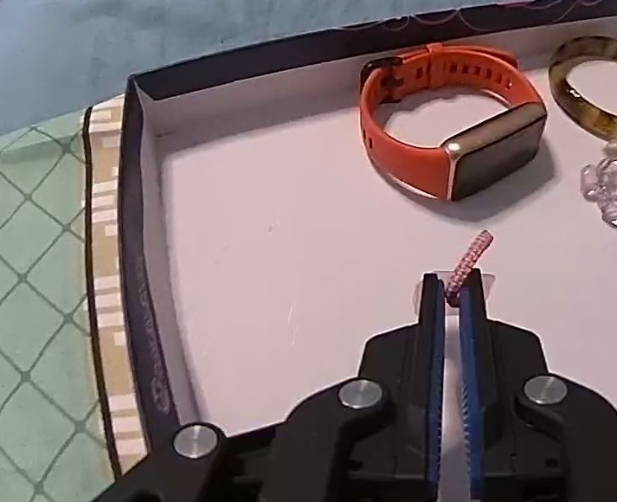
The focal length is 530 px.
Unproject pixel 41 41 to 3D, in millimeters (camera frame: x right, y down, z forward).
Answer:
(-205, -137, 336)

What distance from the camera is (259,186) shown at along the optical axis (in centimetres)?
18.4

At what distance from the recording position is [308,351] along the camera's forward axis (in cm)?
15.2

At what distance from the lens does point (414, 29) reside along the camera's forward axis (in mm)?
188

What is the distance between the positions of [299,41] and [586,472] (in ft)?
0.551

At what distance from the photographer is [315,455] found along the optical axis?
7.2 centimetres

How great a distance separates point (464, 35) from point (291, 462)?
17.8 centimetres

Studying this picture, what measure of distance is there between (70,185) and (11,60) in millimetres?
219

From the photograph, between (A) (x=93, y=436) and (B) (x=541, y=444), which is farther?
(A) (x=93, y=436)

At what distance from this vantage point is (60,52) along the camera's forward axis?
0.333 m

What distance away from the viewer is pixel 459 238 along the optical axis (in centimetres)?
16.6

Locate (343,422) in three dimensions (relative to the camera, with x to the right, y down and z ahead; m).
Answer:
(0.004, 0.026, 0.078)

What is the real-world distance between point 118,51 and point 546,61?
280 mm

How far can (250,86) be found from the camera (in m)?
0.191

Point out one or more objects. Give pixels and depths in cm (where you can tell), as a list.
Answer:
- orange watch (451, 131)
- thin pink braided band (470, 254)
- patterned cloth (9, 286): 17.1 cm
- tray (269, 286): 16.4 cm
- mottled bangle (607, 92)

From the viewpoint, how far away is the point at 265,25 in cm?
35.2

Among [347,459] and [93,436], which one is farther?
[93,436]

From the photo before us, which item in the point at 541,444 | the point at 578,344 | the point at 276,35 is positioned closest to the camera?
the point at 541,444
